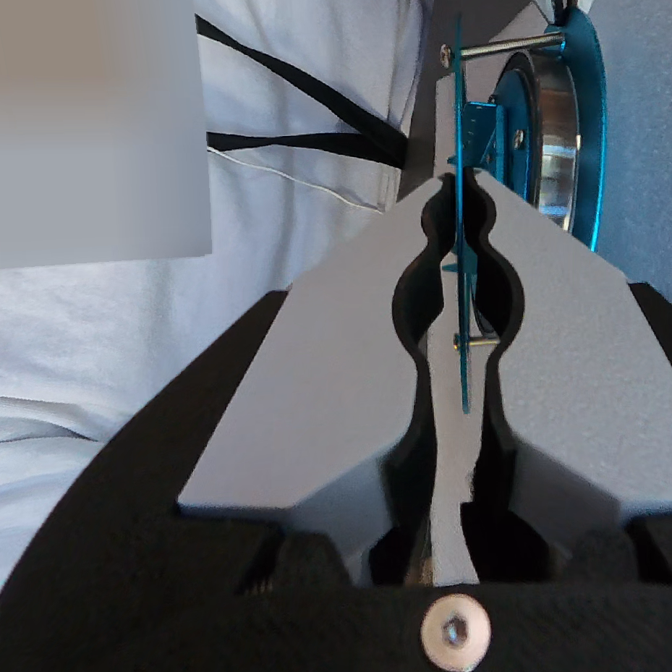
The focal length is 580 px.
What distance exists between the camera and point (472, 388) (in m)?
0.245

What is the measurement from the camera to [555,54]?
140mm

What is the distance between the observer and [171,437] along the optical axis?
0.268ft

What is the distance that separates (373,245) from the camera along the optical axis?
0.106 metres

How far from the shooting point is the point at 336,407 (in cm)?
8.0

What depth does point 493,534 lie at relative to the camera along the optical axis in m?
0.226

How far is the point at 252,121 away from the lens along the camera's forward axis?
311 millimetres

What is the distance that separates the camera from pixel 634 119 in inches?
6.21

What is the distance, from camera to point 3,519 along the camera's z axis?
0.294 meters

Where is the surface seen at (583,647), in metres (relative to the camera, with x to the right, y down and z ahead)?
(0.021, 0.026, 0.051)
